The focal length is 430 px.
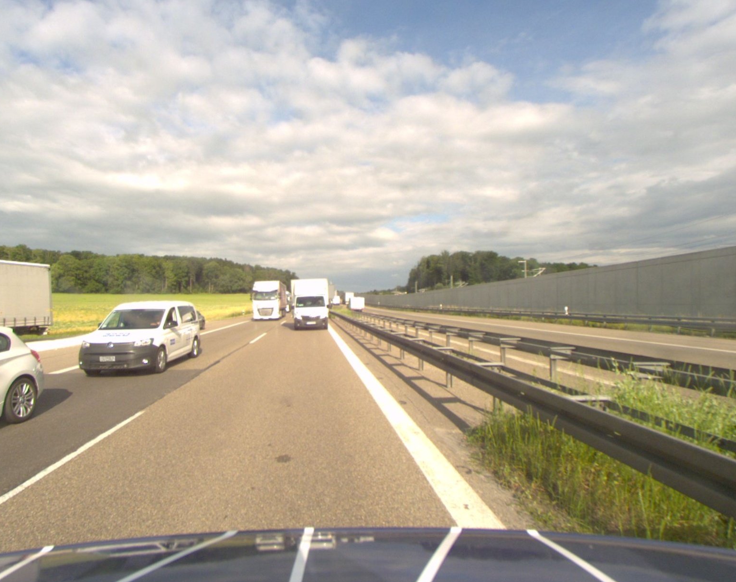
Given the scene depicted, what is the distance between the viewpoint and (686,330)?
85.2ft

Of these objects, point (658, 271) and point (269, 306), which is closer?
point (658, 271)

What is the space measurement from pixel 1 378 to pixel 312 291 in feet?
70.6

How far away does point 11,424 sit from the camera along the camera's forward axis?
16.7 ft

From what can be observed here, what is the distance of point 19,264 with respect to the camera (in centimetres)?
1900

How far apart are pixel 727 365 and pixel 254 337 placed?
17410 millimetres

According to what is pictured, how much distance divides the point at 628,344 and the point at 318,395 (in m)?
15.1

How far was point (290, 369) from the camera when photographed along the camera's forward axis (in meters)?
10.8

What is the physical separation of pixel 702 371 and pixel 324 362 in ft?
29.7

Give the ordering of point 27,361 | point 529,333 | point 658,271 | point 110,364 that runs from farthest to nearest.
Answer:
point 658,271 > point 529,333 > point 110,364 > point 27,361

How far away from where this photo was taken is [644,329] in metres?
28.7

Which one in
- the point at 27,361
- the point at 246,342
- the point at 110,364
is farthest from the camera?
the point at 246,342

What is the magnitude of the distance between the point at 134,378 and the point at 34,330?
607 inches

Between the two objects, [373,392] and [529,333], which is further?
[529,333]

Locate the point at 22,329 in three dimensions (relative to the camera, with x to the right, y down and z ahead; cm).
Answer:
(-1724, 189, 1930)

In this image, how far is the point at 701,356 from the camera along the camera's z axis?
14.8 metres

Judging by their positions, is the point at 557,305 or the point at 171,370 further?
the point at 557,305

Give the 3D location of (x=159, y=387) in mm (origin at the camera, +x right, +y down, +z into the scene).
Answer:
(-4412, 2012, 8478)

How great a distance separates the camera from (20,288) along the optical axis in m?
19.0

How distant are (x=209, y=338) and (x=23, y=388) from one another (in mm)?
16347

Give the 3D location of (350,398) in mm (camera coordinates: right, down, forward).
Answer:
(-369, 1877, 7508)

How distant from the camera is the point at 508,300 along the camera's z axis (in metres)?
56.4

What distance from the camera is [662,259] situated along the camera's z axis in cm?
3434
